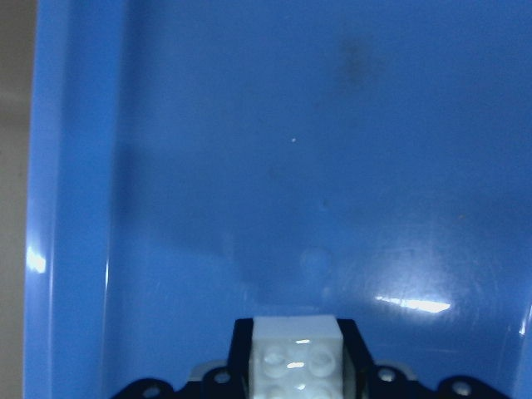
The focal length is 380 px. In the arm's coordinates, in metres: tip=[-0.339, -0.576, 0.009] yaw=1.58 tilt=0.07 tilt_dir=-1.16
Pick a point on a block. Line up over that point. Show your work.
Block: at (296, 351)
Going straight down, the gripper lands at: (298, 338)
Offset right in the picture ≈ -0.001 m
Offset up in the picture ≈ 0.003 m
Picture right, in the arm's axes = (cos(yaw), sin(yaw)) = (cos(1.58), sin(1.58)) = (-0.009, 1.000)
Picture up, in the arm's axes = (-sin(yaw), cos(yaw)) = (-1.000, -0.009)
Move = offset right × picture right + offset up × picture up = -0.001 × (-0.009, 1.000) + 0.003 × (-1.000, -0.009) = (-0.003, -0.001) m
Goal = tip + move = (-0.339, -0.576) + (-0.003, -0.001) = (-0.342, -0.577) m
Length of the move = √((-0.003)² + (-0.001)²) = 0.003 m
Lined up before moving (within 0.02 m)? 0.003 < 0.02, so yes
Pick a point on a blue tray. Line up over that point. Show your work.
Blue tray: at (241, 158)
Going straight down, the gripper lands at: (298, 338)
Offset right in the picture ≈ -0.024 m
Offset up in the picture ≈ 0.075 m
Picture right, in the arm's axes = (cos(yaw), sin(yaw)) = (cos(1.58), sin(1.58)) = (-0.009, 1.000)
Picture up, in the arm's axes = (-sin(yaw), cos(yaw)) = (-1.000, -0.009)
Move = offset right × picture right + offset up × picture up = -0.024 × (-0.009, 1.000) + 0.075 × (-1.000, -0.009) = (-0.075, -0.025) m
Goal = tip + move = (-0.339, -0.576) + (-0.075, -0.025) = (-0.414, -0.601) m
Length of the move = √((-0.075)² + (-0.025)²) = 0.079 m
Lined up before moving (within 0.02 m)? 0.079 ≥ 0.02, so no
